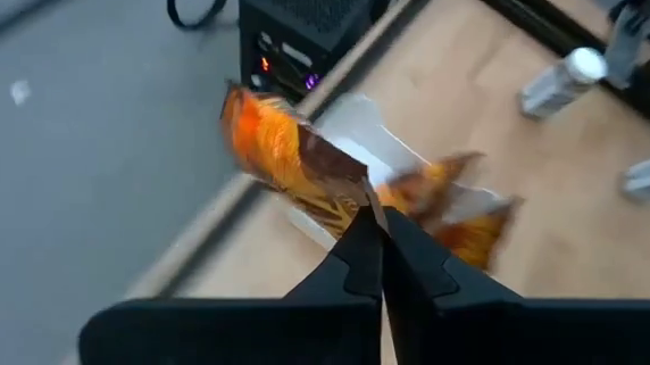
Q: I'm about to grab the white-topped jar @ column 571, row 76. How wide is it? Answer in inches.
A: 2.0
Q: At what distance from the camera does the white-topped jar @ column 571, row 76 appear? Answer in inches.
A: 17.5
